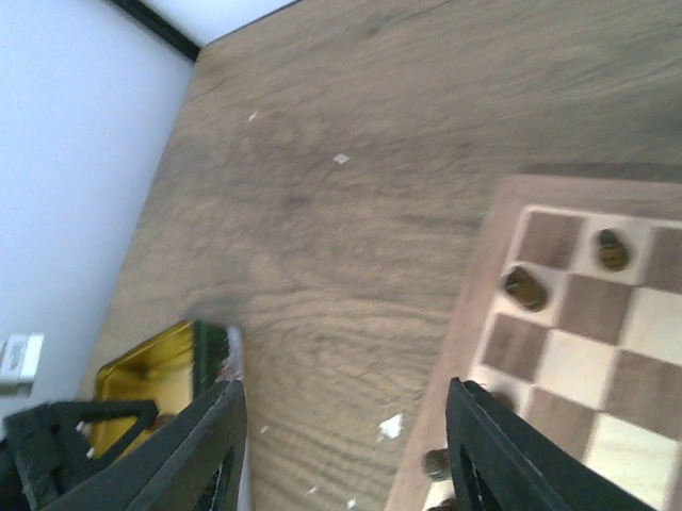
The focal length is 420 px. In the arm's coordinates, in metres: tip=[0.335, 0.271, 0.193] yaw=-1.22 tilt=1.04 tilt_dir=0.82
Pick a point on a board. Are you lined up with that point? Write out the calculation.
Board: at (588, 366)
Where the gripper would land if it went straight down: (546, 432)
Gap right in the image ≈ 0.031 m
Gap up in the image ≈ 0.028 m
Image right, in the arm's axes = (cos(yaw), sin(yaw)) = (cos(-1.22), sin(-1.22)) = (0.344, -0.939)
Image up, in the arm's axes = (-sin(yaw), cos(yaw)) = (0.939, 0.344)
Move = gap right × image right + gap up × image up = 0.031 × (0.344, -0.939) + 0.028 × (0.939, 0.344) = (0.037, -0.019) m
New position = tip + move = (0.335, 0.271) + (0.037, -0.019) = (0.372, 0.252) m
Length of the move = √(0.037² + (-0.019)²) = 0.042 m
Lined up (within 0.02 m)? 0.042 ≥ 0.02, so no
